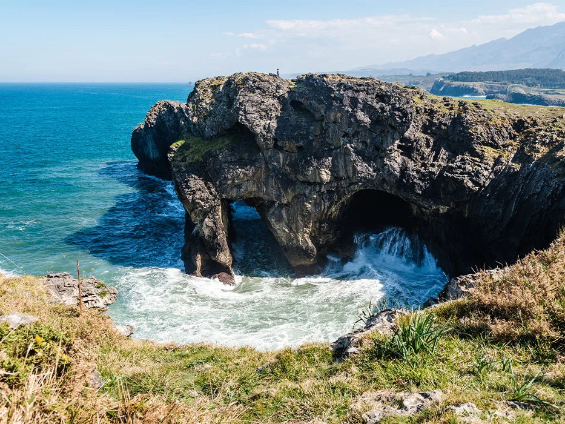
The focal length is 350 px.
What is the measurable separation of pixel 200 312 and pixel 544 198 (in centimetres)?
2263

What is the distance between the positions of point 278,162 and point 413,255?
46.7 ft

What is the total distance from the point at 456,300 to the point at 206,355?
856 centimetres

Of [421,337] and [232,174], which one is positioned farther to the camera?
[232,174]

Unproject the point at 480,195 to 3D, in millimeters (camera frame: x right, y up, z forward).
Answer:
(13976, 1138, 24594)

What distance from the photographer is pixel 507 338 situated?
8336 mm

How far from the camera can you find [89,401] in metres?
5.39

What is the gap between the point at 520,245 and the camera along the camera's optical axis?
21.4 meters

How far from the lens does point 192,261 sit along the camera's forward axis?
28.7 m

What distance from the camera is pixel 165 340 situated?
20729 millimetres

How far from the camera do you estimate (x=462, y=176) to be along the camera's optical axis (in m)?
24.9

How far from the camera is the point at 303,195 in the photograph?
27.8 meters

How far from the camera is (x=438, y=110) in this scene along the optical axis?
95.0 ft

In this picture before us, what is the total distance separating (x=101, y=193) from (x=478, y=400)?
4930 centimetres

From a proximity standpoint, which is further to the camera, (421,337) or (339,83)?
(339,83)

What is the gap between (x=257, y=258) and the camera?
3109 centimetres

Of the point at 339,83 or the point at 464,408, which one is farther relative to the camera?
the point at 339,83

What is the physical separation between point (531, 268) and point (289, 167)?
63.5 feet

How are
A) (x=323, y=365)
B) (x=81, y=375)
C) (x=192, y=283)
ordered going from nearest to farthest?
(x=81, y=375)
(x=323, y=365)
(x=192, y=283)

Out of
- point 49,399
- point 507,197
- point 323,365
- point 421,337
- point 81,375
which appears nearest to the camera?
point 49,399

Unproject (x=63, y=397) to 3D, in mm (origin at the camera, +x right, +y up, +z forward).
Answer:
(-3505, -2973, 5513)

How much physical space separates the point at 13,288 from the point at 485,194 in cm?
2814

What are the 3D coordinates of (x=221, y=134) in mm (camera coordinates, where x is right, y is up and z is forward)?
(-5530, 7026, 31179)
